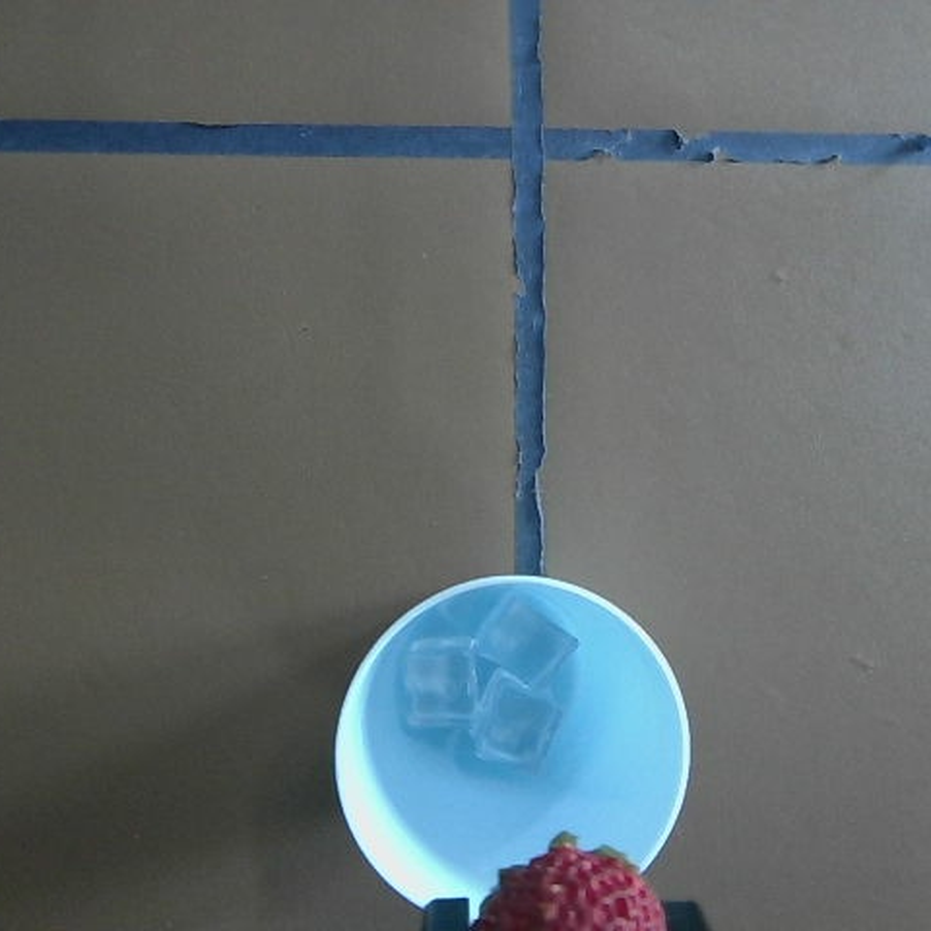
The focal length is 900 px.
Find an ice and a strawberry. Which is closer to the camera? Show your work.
Ice: at (443, 679), depth ~ 27.1 cm
Strawberry: at (571, 891), depth ~ 14.5 cm
Compare the depths: 14.5 < 27.1
Closer to the camera: strawberry
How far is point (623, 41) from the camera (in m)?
0.297
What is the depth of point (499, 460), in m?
0.286
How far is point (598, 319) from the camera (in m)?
0.290
